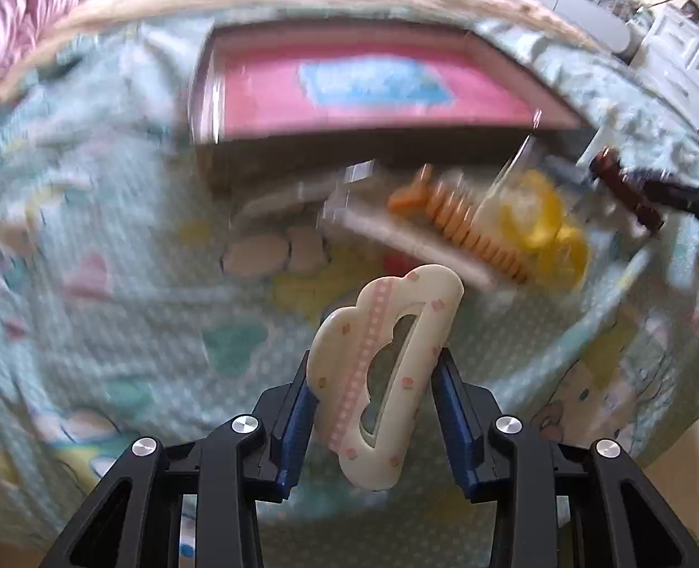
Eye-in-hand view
The point at (344, 540): less than 20cm from camera? (yes/no)
Answer:
yes
If I'm looking through this camera, how far away is the point at (284, 332)? Round it.
Answer:
The point at (284, 332) sits about 14cm away.
Need to know the nearer one: the point at (353, 299) or the point at (498, 397).
Answer:
the point at (498, 397)
Find the difference in distance from the camera, the point at (553, 58) versus the point at (335, 191). Round it.
Answer:
Close to 23cm.
